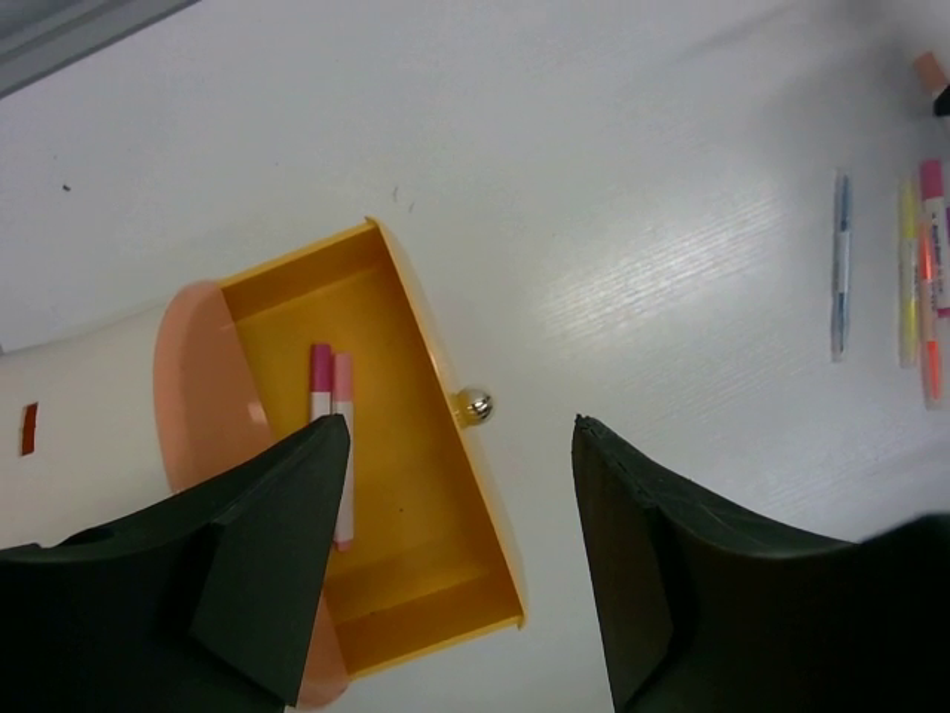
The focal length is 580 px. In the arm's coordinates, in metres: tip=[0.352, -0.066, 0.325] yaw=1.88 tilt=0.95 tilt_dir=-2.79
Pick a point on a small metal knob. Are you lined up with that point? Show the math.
Small metal knob: pixel (477, 404)
Where the gripper would land if it went straight down: (484, 413)
Error right in the picture ≈ -0.004 m
Error up in the picture ≈ 0.004 m
Picture right, in the arm's axes = (cos(yaw), sin(yaw)) = (cos(1.88), sin(1.88)) = (-0.304, 0.953)
Picture up, in the arm's axes = (-sin(yaw), cos(yaw)) = (-0.953, -0.304)
Move = error right · picture right + error up · picture up = -0.004 · (-0.304, 0.953) + 0.004 · (-0.953, -0.304) = (-0.003, -0.005) m
New position = tip + move = (0.352, -0.066) + (-0.003, -0.005) = (0.349, -0.071) m
Length of the move = √((-0.003)² + (-0.005)²) = 0.006 m
Lined up (within 0.02 m)? 0.006 < 0.02, so yes
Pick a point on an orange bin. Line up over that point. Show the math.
Orange bin: pixel (423, 583)
Where the gripper would land if it went straight down: (484, 413)
Error right in the picture ≈ -0.041 m
Error up in the picture ≈ -0.106 m
Picture right, in the arm's axes = (cos(yaw), sin(yaw)) = (cos(1.88), sin(1.88)) = (-0.304, 0.953)
Picture up, in the arm's axes = (-sin(yaw), cos(yaw)) = (-0.953, -0.304)
Move = error right · picture right + error up · picture up = -0.041 · (-0.304, 0.953) + (-0.106) · (-0.953, -0.304) = (0.113, -0.007) m
New position = tip + move = (0.352, -0.066) + (0.113, -0.007) = (0.465, -0.073) m
Length of the move = √(0.113² + (-0.007)²) = 0.113 m
Lined up before the move (within 0.02 m)? 0.113 ≥ 0.02, so no
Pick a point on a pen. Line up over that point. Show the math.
Pen: pixel (842, 226)
Where the gripper would land if it went straight down: (484, 413)
Error right in the picture ≈ 0.278 m
Error up in the picture ≈ 0.141 m
Picture right, in the arm's axes = (cos(yaw), sin(yaw)) = (cos(1.88), sin(1.88)) = (-0.304, 0.953)
Picture up, in the arm's axes = (-sin(yaw), cos(yaw)) = (-0.953, -0.304)
Move = error right · picture right + error up · picture up = 0.278 · (-0.304, 0.953) + 0.141 · (-0.953, -0.304) = (-0.219, 0.222) m
New position = tip + move = (0.352, -0.066) + (-0.219, 0.222) = (0.133, 0.156) m
Length of the move = √((-0.219)² + 0.222²) = 0.312 m
Lined up before the move (within 0.02 m)? 0.312 ≥ 0.02, so no
